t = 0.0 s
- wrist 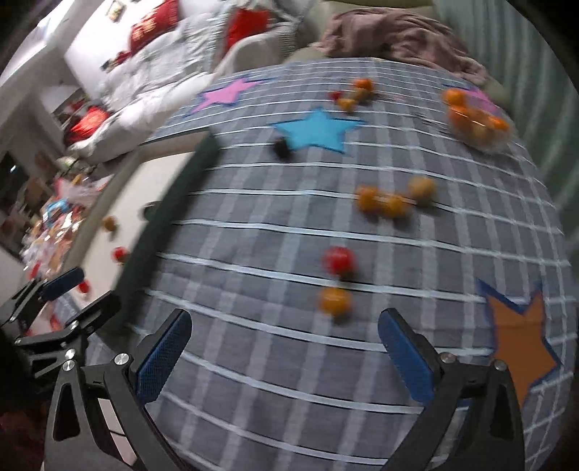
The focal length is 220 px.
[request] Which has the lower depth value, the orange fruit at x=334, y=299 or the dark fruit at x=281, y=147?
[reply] The orange fruit
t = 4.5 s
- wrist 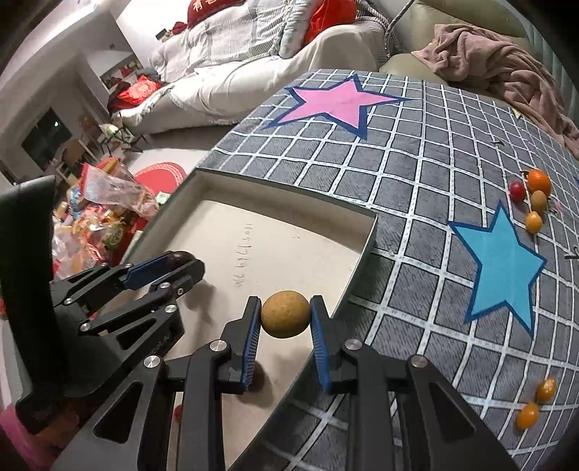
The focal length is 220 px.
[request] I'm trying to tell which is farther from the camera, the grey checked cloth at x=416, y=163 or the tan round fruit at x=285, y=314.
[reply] The grey checked cloth
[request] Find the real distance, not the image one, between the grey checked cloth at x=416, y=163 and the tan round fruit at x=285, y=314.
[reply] 208mm
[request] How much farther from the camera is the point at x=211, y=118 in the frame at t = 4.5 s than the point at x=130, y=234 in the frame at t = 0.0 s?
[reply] 928mm
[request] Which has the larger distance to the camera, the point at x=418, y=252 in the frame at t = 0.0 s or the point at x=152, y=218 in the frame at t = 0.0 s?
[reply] The point at x=152, y=218 in the frame at t = 0.0 s
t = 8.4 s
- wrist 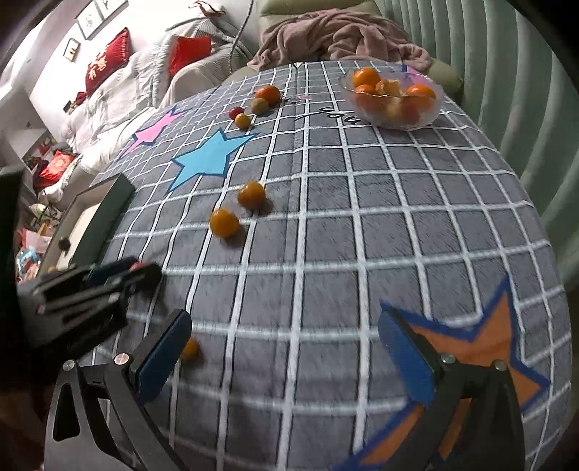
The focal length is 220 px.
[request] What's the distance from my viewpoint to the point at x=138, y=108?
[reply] 1204mm
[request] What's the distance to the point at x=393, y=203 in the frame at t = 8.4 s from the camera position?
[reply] 151mm
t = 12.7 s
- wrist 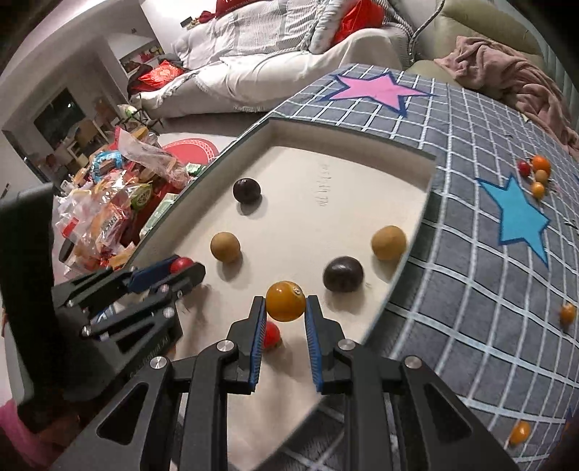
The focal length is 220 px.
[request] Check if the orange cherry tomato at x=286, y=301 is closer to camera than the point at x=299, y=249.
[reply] Yep
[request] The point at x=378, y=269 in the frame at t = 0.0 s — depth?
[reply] 158mm
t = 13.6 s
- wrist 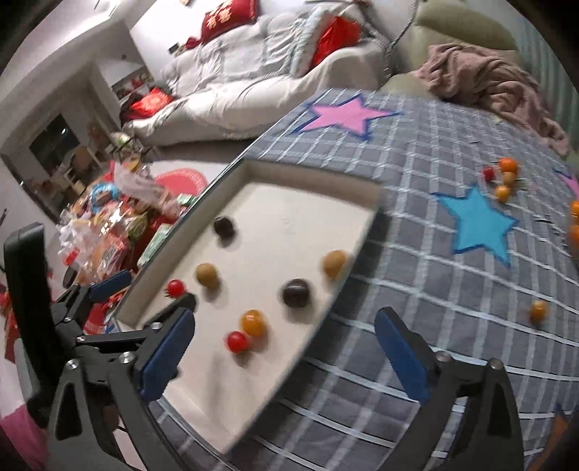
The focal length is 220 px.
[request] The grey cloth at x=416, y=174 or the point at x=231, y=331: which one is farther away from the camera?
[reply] The grey cloth at x=416, y=174
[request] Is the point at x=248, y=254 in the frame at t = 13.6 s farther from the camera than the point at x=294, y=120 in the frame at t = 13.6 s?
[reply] Nope
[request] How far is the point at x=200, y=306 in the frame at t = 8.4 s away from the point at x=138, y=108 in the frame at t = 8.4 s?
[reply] 1879mm
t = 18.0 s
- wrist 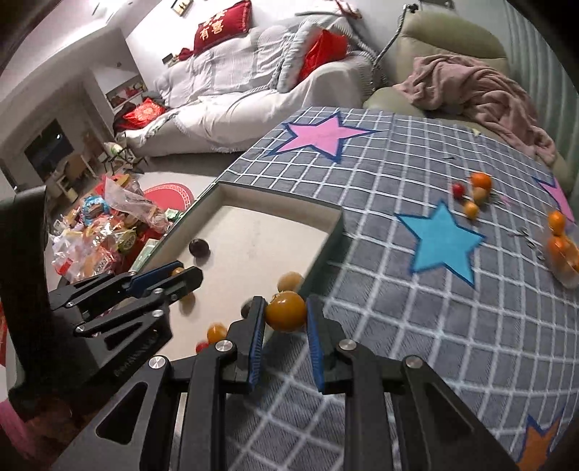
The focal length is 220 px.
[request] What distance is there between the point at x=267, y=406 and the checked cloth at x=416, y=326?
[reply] 156mm
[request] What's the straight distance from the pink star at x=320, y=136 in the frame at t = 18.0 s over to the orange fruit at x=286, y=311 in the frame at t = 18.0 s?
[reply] 413mm
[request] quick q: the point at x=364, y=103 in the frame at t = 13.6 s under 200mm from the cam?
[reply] Nope
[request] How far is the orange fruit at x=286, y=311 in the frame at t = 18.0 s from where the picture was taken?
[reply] 111mm
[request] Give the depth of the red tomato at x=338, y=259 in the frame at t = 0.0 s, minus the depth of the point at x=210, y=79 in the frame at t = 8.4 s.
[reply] -549mm
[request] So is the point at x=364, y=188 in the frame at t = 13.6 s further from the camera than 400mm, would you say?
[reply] Nope
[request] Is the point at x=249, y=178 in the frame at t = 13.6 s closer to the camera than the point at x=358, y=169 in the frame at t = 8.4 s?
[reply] Nope
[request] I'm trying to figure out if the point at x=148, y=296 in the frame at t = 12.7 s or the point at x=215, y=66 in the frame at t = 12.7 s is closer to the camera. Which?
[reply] The point at x=148, y=296 in the frame at t = 12.7 s
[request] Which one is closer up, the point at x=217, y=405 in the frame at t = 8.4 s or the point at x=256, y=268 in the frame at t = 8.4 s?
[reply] The point at x=217, y=405 in the frame at t = 8.4 s
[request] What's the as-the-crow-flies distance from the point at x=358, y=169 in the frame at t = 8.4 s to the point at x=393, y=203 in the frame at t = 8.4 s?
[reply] 47mm
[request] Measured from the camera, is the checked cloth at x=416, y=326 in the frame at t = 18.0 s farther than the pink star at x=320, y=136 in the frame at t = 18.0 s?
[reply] Nope
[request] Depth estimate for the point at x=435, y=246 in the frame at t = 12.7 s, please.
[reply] 154mm
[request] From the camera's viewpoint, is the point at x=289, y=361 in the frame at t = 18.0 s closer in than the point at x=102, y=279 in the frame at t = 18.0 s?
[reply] Nope
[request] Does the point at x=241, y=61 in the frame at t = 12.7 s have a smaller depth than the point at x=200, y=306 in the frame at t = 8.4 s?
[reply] Nope
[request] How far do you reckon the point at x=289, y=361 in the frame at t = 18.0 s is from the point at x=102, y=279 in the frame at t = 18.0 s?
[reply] 180mm
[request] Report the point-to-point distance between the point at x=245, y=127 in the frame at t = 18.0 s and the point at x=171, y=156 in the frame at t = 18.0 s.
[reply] 1468mm
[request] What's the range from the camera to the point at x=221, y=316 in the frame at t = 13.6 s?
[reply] 207mm
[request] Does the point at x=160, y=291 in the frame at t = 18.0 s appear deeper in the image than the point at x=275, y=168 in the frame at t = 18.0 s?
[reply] Nope
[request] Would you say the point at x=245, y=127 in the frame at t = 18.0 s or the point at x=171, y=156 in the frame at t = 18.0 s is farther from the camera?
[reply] The point at x=171, y=156 in the frame at t = 18.0 s
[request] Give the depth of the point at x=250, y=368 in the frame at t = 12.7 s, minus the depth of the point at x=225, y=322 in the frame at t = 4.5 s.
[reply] -100mm
